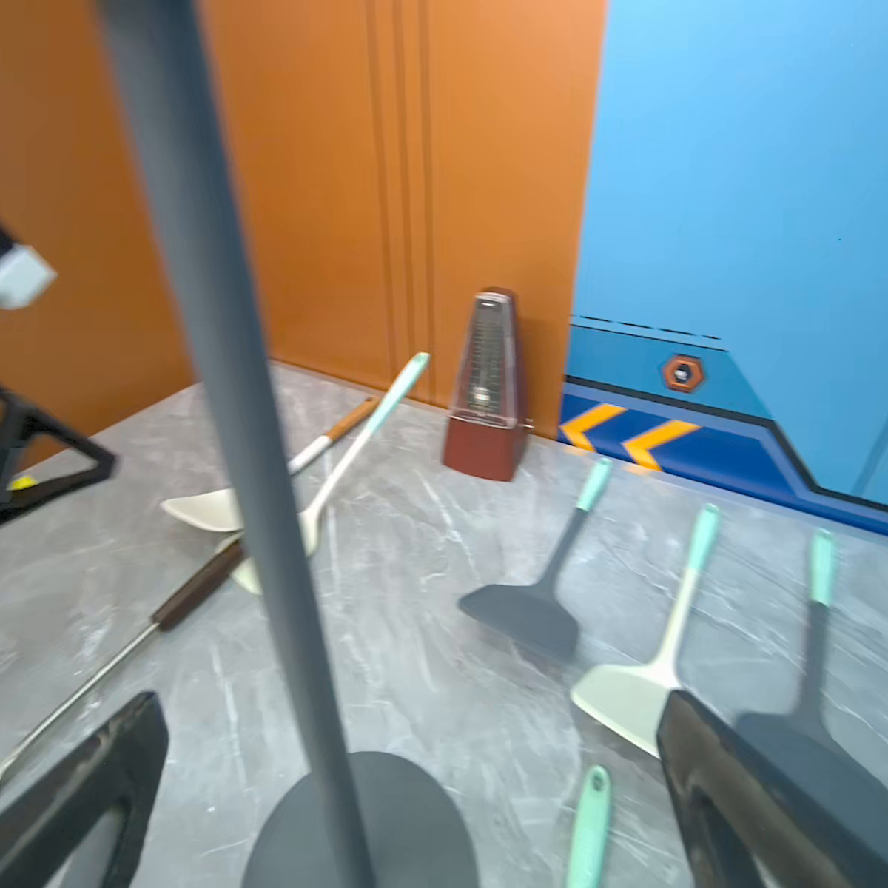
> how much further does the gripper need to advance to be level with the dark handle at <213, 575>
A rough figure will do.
309 mm.
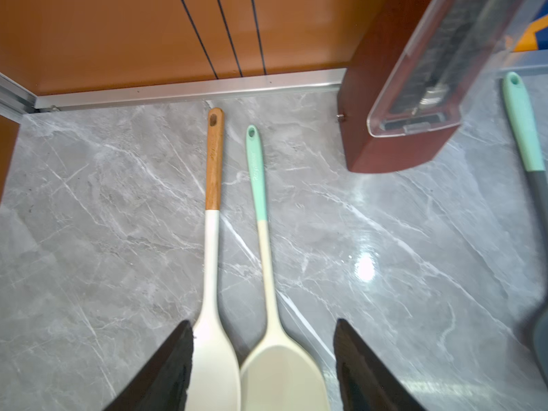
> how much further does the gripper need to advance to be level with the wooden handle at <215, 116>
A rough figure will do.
242 mm.
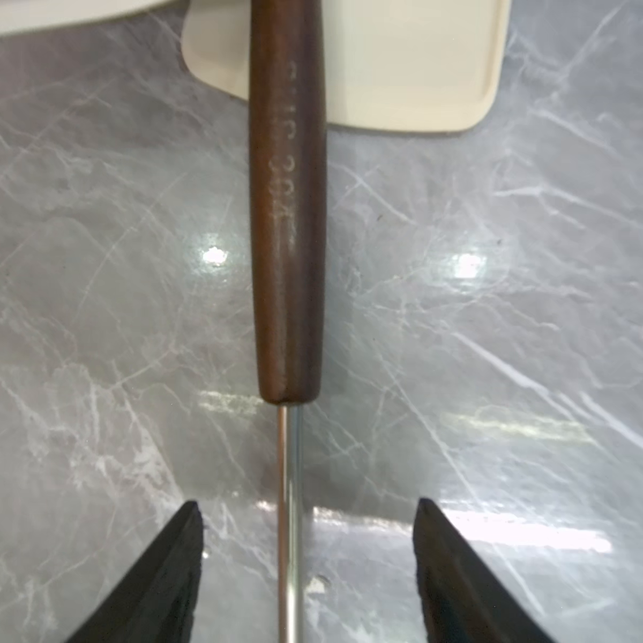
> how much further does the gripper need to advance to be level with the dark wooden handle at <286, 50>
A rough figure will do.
51 mm.
